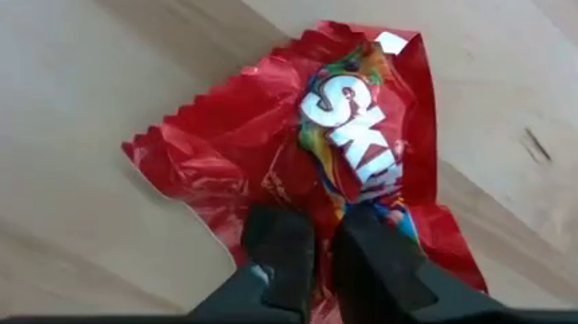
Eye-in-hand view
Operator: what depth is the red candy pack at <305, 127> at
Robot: 9.5 centimeters.
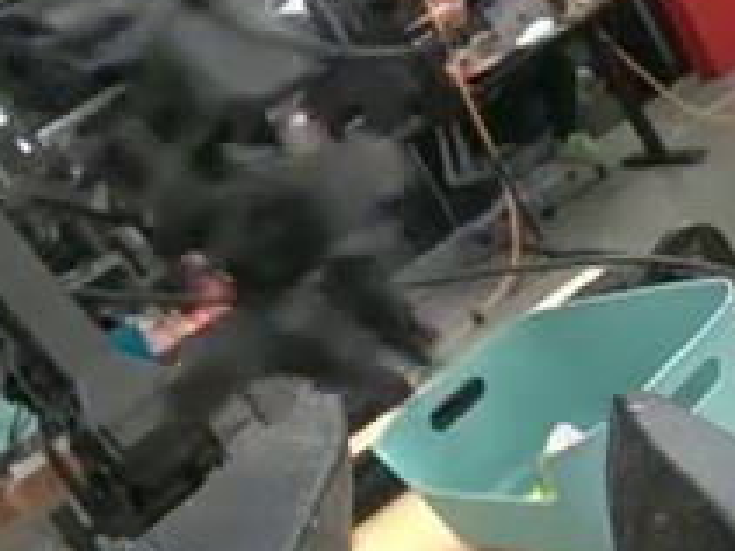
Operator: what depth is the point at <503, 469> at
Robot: 67.9 centimeters.
